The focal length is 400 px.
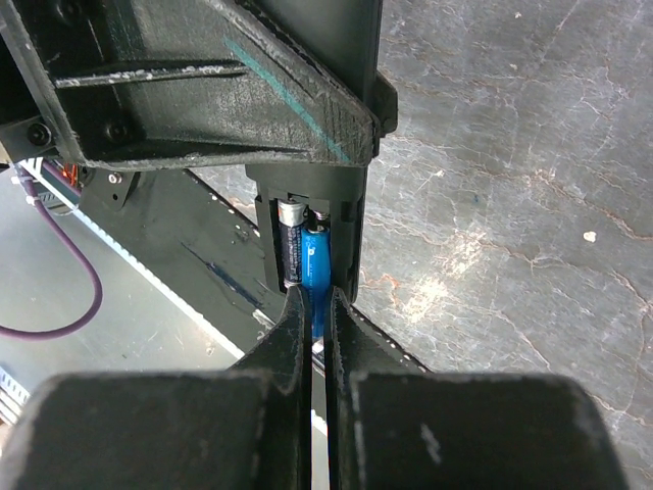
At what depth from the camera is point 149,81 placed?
0.105m

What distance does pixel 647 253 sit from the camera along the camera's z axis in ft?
0.766

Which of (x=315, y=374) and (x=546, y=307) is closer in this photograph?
(x=546, y=307)

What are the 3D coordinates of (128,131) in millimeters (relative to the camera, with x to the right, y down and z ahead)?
(-57, -33, 116)

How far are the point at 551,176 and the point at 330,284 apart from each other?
0.175m

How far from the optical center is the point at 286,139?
10.1cm

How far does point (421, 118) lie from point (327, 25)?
18.1 cm

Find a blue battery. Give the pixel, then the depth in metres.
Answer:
(315, 265), 0.136 metres

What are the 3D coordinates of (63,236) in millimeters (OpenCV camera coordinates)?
(-265, -9, 402)

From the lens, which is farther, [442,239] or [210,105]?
[442,239]

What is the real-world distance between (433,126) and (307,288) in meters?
0.164

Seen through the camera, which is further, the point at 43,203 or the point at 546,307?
the point at 43,203

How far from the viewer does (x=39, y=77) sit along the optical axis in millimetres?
98

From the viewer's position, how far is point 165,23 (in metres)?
0.095

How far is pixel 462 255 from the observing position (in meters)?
0.275

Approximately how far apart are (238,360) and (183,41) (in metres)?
0.077

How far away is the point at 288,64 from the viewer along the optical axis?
0.089 m

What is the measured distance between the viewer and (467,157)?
0.830 ft
